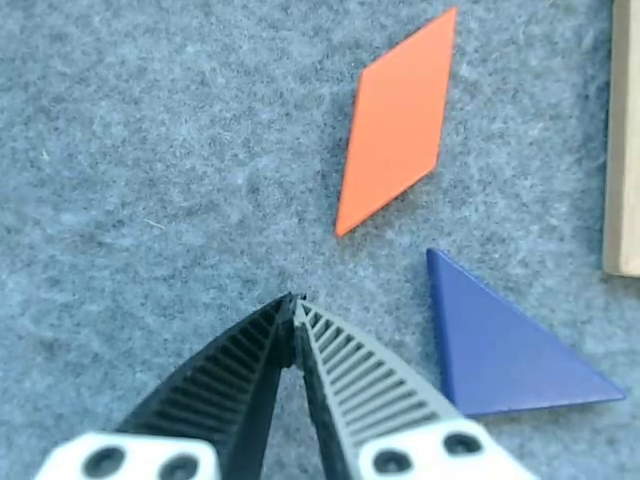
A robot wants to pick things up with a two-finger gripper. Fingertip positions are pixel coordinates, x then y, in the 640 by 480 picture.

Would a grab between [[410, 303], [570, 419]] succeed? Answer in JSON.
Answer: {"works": false, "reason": "slips"}

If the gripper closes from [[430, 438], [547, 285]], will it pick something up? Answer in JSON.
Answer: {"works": true}

